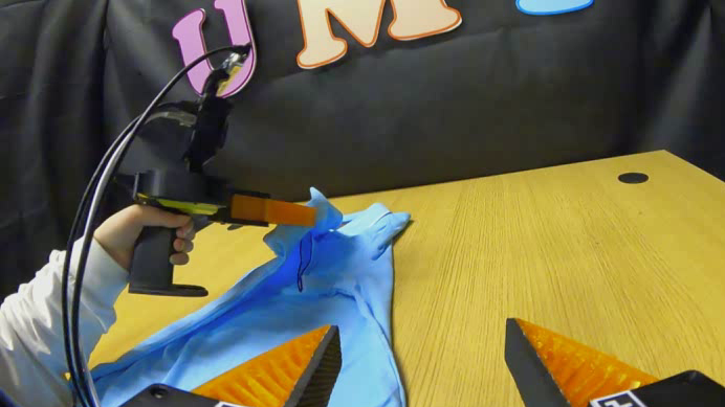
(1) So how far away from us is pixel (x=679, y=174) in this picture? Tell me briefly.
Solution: 37.3 centimeters or so.
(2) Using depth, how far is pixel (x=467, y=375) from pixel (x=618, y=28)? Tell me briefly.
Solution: Approximately 73.4 centimeters.
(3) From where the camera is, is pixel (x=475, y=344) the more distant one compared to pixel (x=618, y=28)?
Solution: no
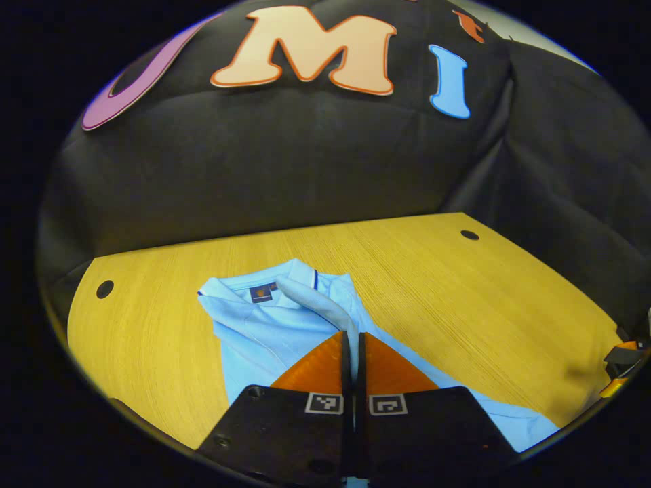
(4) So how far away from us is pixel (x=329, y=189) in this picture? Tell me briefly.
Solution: 40.5 centimeters or so.
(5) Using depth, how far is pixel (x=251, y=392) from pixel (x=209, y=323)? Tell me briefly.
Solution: Approximately 18.6 centimeters.
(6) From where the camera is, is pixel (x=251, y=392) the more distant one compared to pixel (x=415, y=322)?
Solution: no
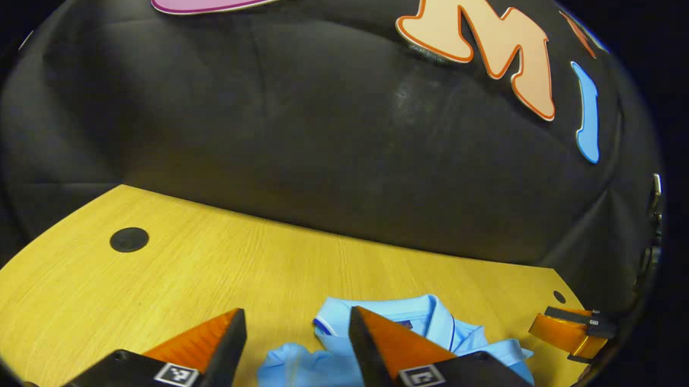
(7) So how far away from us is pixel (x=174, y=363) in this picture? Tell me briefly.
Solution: 5.4 centimeters or so.
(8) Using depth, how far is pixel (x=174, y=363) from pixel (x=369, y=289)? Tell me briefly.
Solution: Approximately 23.1 centimeters.
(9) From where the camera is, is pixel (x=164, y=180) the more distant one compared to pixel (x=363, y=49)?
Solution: yes
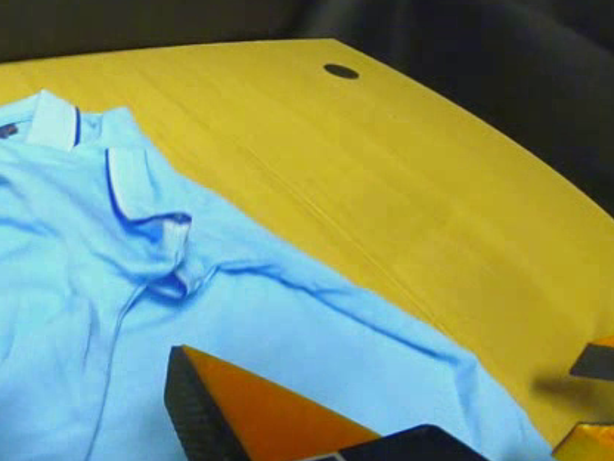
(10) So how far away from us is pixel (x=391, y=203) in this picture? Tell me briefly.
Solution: 41.1 centimeters or so.
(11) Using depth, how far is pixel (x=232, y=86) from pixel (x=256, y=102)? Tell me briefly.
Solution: Approximately 4.7 centimeters.
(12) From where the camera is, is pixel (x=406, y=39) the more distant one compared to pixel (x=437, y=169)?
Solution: yes
